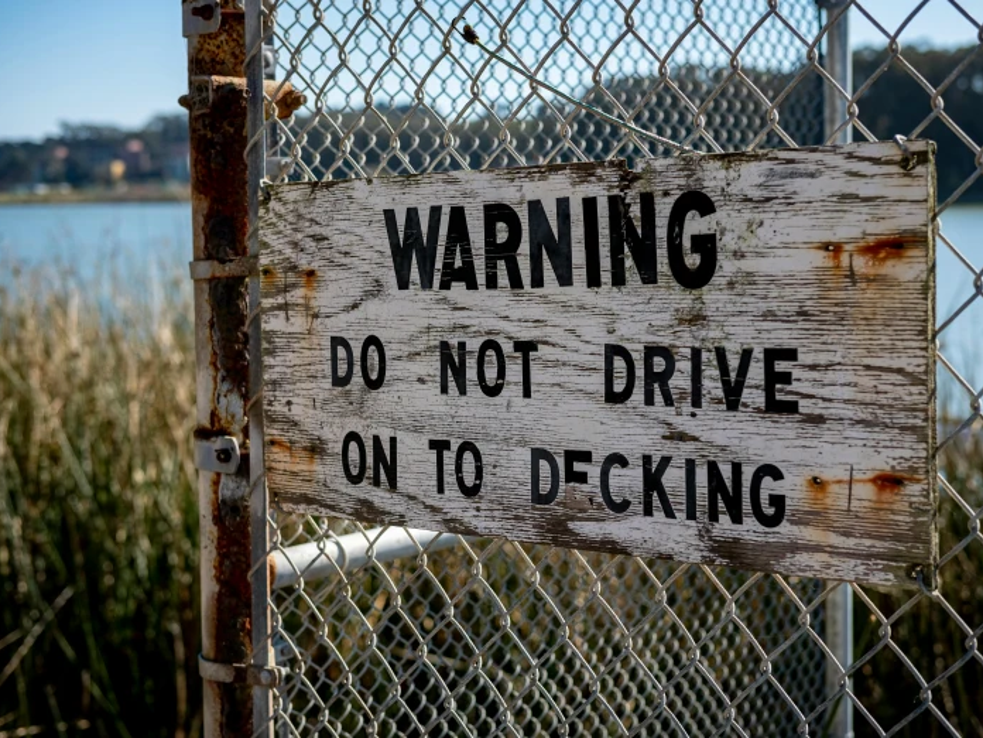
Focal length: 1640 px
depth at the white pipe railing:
182 cm
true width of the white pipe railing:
4 cm
